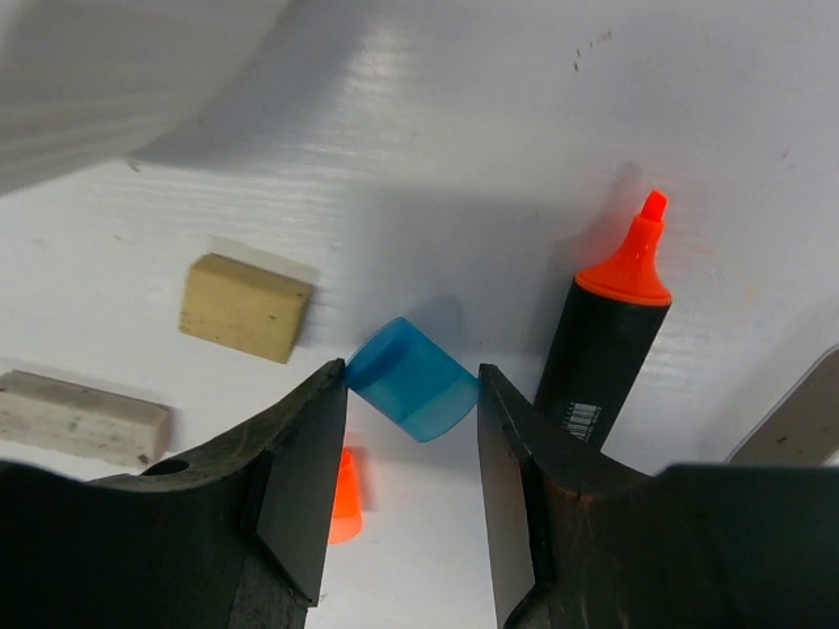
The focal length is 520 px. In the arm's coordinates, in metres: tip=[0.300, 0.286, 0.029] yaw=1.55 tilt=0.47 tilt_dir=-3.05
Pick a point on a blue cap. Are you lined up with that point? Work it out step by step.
Blue cap: pixel (400, 372)
Where the gripper would land: (410, 376)
Offset right in the picture ~ -0.002 m
Offset up in the picture ~ 0.004 m
Picture right, in the arm's axes = (cos(yaw), sin(yaw)) = (cos(1.55), sin(1.55)) = (0.021, 1.000)
Picture up, in the arm's axes = (-sin(yaw), cos(yaw)) = (-1.000, 0.021)
Move = offset right * picture right + offset up * picture up = -0.002 * (0.021, 1.000) + 0.004 * (-1.000, 0.021) = (-0.004, -0.002) m
Goal = tip + move = (0.300, 0.286) + (-0.004, -0.002) = (0.296, 0.284) m
Distance to move = sqrt((-0.004)**2 + (-0.002)**2) = 0.004 m
Lined up (within 0.02 m)? 0.004 < 0.02, so yes
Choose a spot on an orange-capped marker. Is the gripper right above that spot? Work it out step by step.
Orange-capped marker: pixel (348, 523)
Where the gripper would land: (410, 376)
Offset right in the picture ~ -0.024 m
Offset up in the picture ~ -0.063 m
Picture right, in the arm's axes = (cos(yaw), sin(yaw)) = (cos(1.55), sin(1.55)) = (0.021, 1.000)
Picture up, in the arm's axes = (-sin(yaw), cos(yaw)) = (-1.000, 0.021)
Move = offset right * picture right + offset up * picture up = -0.024 * (0.021, 1.000) + (-0.063) * (-1.000, 0.021) = (0.062, -0.025) m
Goal = tip + move = (0.300, 0.286) + (0.062, -0.025) = (0.362, 0.261) m
Distance to move = sqrt(0.062**2 + (-0.025)**2) = 0.067 m
Lined up (within 0.02 m)? 0.067 >= 0.02, so no
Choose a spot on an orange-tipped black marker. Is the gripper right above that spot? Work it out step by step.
Orange-tipped black marker: pixel (619, 302)
Where the gripper would land: (410, 376)
Offset right in the picture ~ 0.057 m
Offset up in the picture ~ 0.024 m
Picture right, in the arm's axes = (cos(yaw), sin(yaw)) = (cos(1.55), sin(1.55)) = (0.021, 1.000)
Picture up, in the arm's axes = (-sin(yaw), cos(yaw)) = (-1.000, 0.021)
Move = offset right * picture right + offset up * picture up = 0.057 * (0.021, 1.000) + 0.024 * (-1.000, 0.021) = (-0.023, 0.058) m
Goal = tip + move = (0.300, 0.286) + (-0.023, 0.058) = (0.277, 0.344) m
Distance to move = sqrt((-0.023)**2 + 0.058**2) = 0.062 m
Lined up (within 0.02 m)? 0.062 >= 0.02, so no
